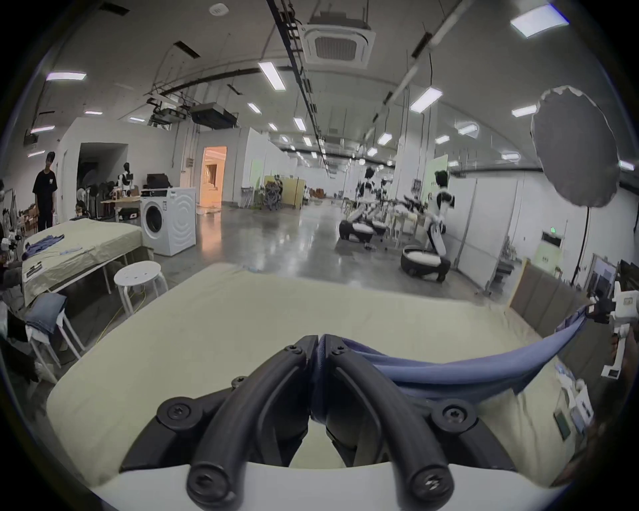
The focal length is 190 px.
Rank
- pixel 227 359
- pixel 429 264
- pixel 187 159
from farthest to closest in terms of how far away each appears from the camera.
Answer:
pixel 187 159, pixel 429 264, pixel 227 359

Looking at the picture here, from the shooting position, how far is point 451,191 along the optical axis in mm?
3332

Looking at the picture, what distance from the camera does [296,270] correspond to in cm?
221.0

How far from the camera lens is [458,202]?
306.0 cm

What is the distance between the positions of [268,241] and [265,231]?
0.731m

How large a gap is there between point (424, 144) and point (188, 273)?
22.411ft

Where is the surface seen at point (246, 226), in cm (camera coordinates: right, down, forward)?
(-161.3, -65.4, 394.5)

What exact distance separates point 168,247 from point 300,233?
264.1 cm

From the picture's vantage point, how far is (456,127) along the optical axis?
5.125m

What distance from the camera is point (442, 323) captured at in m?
0.691

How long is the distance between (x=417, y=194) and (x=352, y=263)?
4.112m

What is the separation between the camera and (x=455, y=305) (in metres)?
0.858

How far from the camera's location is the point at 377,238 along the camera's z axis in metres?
4.645

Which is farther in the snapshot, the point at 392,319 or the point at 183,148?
the point at 183,148

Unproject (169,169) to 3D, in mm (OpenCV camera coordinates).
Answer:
(-5664, -3257, 5132)

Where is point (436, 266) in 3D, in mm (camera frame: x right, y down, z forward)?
(1582, 136, 2266)

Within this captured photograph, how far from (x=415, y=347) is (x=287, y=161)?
8305 mm

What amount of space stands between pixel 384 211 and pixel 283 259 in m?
3.586

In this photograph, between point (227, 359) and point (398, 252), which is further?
point (398, 252)

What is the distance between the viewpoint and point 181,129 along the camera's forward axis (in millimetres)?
4728

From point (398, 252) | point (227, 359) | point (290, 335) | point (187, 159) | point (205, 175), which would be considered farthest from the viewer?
point (205, 175)

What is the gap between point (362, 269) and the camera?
2.540 metres

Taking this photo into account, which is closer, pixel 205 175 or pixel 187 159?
pixel 187 159
